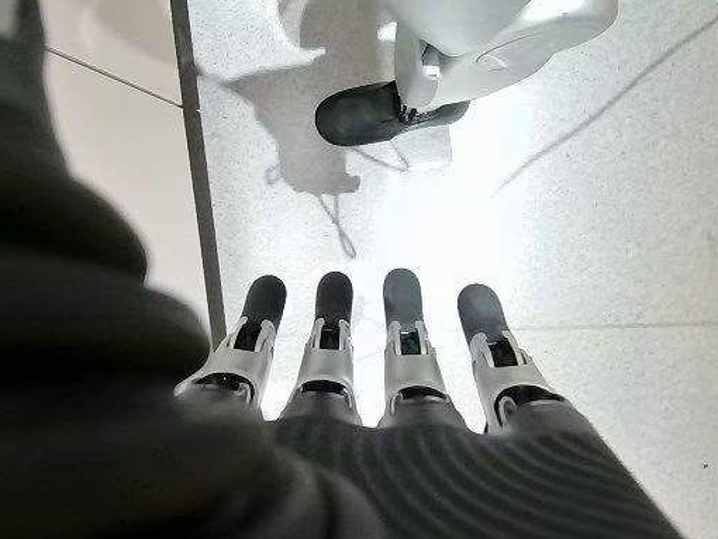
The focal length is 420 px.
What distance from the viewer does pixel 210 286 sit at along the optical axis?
21.52 inches

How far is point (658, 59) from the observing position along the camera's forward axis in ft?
1.653

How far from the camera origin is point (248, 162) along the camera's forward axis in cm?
55.2

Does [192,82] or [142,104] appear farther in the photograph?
[192,82]

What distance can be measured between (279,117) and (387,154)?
0.147 meters

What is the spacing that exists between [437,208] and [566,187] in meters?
0.155

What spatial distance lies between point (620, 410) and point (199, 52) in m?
0.723

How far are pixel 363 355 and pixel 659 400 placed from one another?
39.3 centimetres

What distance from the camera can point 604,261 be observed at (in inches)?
21.55

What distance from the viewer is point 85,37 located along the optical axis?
1.036 ft

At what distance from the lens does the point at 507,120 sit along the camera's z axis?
528mm

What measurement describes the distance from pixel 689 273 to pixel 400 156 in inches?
15.10

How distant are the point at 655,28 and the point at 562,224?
231 mm

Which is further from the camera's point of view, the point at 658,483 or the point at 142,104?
the point at 658,483

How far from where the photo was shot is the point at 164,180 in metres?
0.412

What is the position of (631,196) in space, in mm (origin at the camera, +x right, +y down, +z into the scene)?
(327, -87, 532)

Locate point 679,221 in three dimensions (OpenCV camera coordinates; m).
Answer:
(0.384, -0.057, 0.532)

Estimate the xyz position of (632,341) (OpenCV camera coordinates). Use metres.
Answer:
(0.353, 0.094, 0.560)

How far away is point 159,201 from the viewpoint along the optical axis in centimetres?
40.5

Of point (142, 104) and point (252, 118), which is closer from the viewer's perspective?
point (142, 104)

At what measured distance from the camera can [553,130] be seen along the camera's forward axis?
0.526 m
